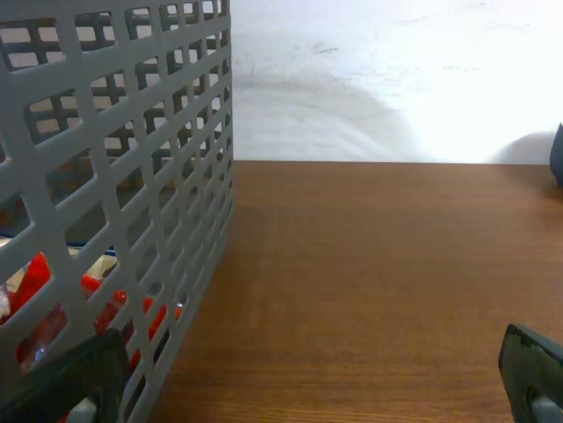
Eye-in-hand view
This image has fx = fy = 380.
1. Find how much deeper point (381, 58) is than point (214, 123) in this image.
A: 998 mm B: 233 mm C: 482 mm
B
2. Now determine: point (420, 267) or point (245, 404), which is farther from the camera?
A: point (420, 267) B: point (245, 404)
A
3. How far is it from point (420, 267) over to point (381, 58)?
A: 212 mm B: 733 mm C: 320 mm D: 484 mm
C
4. Say whether point (447, 228) is located less than 900 mm from the camera that shot this.
A: No B: Yes
B
5. Report the depth value at point (215, 32).
A: 913 mm B: 282 mm C: 507 mm D: 1645 mm
B
6. What's the range from the camera to point (197, 105)?
A: 40 mm B: 141 mm C: 75 mm D: 264 mm
D
